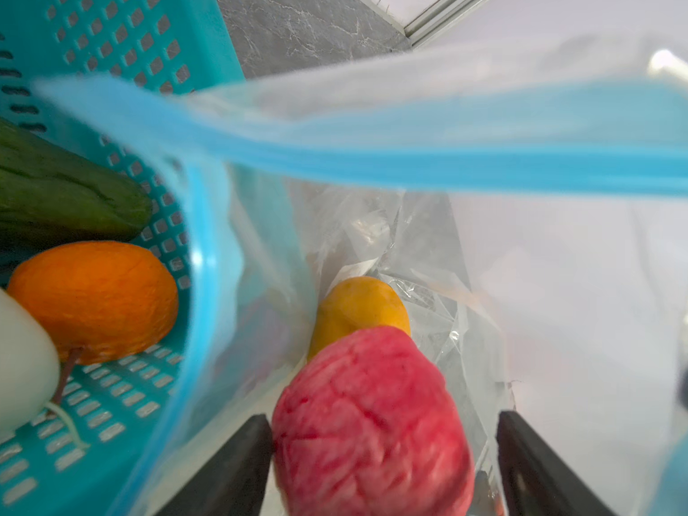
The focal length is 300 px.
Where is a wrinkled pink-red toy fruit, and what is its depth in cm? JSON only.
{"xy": [371, 437], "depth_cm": 7.8}
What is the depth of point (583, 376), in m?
0.574
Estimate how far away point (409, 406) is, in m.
0.083
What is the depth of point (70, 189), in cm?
13.1
